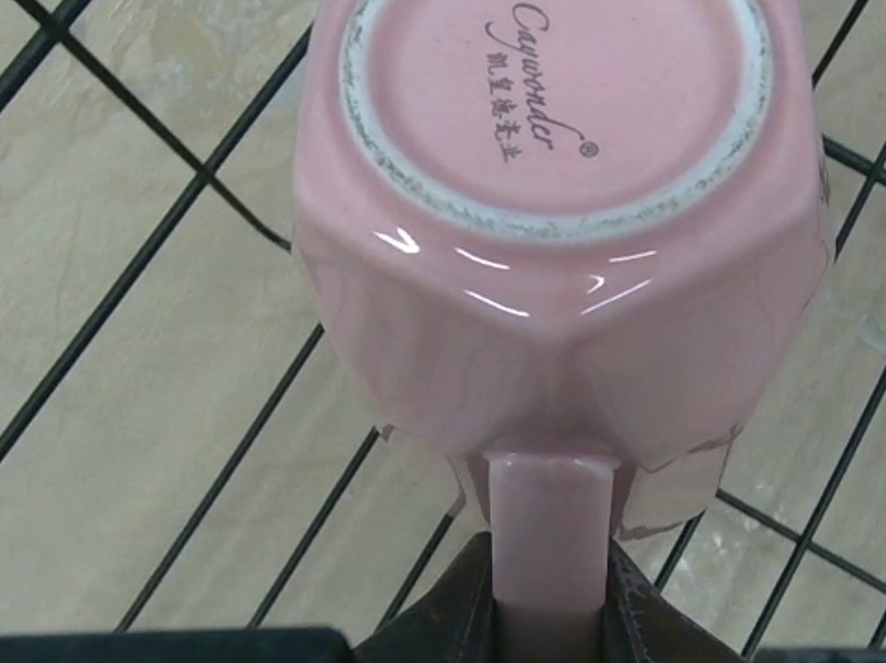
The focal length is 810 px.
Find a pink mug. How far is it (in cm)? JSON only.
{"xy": [561, 177], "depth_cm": 9.1}
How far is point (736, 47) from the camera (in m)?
0.099
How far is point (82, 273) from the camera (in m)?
0.231
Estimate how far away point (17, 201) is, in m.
0.237
